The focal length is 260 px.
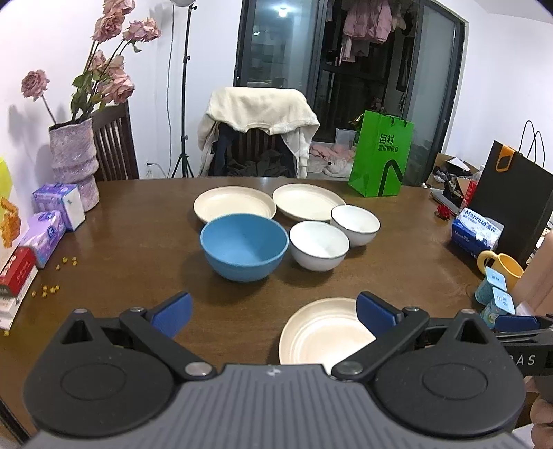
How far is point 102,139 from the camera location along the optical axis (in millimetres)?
820

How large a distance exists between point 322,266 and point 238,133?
119.2 cm

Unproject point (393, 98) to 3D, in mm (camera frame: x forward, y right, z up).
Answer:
(3439, 1905, 2133)

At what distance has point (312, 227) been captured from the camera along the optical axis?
53.1 cm

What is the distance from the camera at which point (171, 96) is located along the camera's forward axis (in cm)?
152.6

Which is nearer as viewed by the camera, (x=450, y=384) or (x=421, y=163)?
(x=450, y=384)

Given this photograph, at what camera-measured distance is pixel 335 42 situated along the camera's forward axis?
263.3 centimetres

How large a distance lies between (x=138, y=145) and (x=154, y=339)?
5.366 ft

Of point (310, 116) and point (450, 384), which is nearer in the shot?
point (450, 384)

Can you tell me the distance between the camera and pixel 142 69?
120.6 cm

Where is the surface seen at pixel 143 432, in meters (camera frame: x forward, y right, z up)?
(0.035, -0.027, -0.041)

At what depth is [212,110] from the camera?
4.179ft

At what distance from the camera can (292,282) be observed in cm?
46.8

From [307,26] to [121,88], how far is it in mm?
1997

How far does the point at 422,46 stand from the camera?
1.773m

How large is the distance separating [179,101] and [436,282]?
1.807 m

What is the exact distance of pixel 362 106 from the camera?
3764 mm

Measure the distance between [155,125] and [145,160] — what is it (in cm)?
31.7

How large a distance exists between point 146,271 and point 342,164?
290.5cm

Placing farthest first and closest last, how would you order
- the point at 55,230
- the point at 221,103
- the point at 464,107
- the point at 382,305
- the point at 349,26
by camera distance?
the point at 349,26
the point at 464,107
the point at 221,103
the point at 55,230
the point at 382,305

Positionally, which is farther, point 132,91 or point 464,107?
point 464,107

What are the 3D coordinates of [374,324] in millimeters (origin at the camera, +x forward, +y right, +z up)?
(110, 47, -44)

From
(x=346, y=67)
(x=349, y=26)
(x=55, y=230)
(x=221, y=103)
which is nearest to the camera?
(x=55, y=230)
